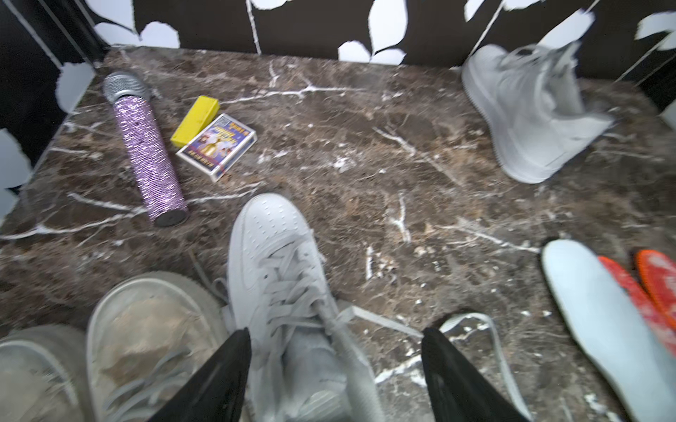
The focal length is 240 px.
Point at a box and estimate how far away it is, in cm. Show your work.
Location: (226, 138)
Opposite edges: (196, 167), (241, 122)
Apparent span = √((241 - 196)² + (167 - 122)²) = 64 px
Real span ≈ 8.7 cm
Depth = focal length × real span / apparent span = 240 × 8.7 / 64 = 32.6 cm
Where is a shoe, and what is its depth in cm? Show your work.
Location: (522, 90)
Opposite edges: (514, 50), (566, 161)
Apparent span = √((566 - 514)² + (161 - 50)²) = 123 px
Real span ≈ 19.4 cm
Depth = focal length × real span / apparent span = 240 × 19.4 / 123 = 37.9 cm
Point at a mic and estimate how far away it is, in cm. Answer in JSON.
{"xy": [125, 90], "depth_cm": 32.1}
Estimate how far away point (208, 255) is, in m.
0.276
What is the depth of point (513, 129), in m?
0.368
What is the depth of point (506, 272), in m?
0.308
